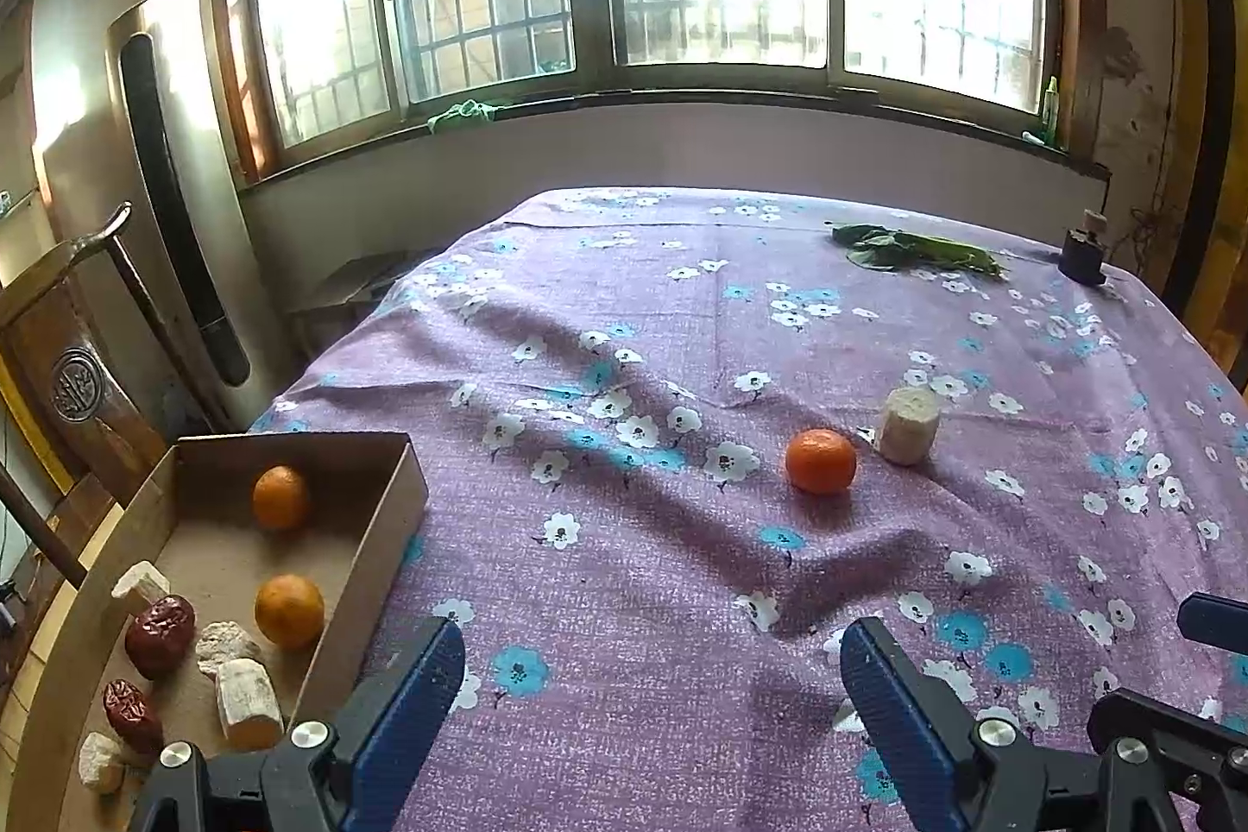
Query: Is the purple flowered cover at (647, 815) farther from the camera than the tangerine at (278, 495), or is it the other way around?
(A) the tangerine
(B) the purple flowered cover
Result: A
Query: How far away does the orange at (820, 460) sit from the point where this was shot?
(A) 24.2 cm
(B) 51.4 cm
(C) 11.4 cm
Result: A
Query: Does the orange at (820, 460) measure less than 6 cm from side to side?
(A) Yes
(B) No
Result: A
